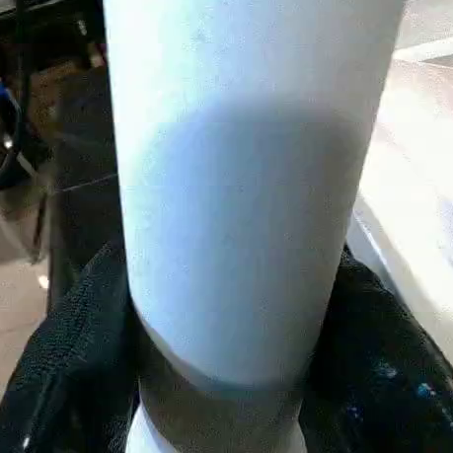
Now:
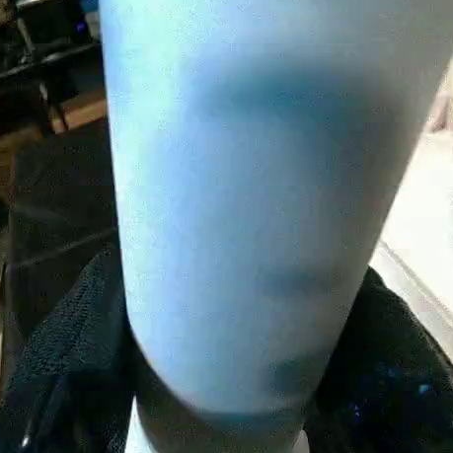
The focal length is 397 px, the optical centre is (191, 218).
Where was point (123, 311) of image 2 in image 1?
on the gripper
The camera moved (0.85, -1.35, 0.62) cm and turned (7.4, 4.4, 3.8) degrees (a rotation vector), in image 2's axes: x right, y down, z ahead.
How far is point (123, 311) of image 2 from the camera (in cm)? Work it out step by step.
In image 1: it moves with the camera, so can't triangulate
Depth by eye ≈ 7.6 cm
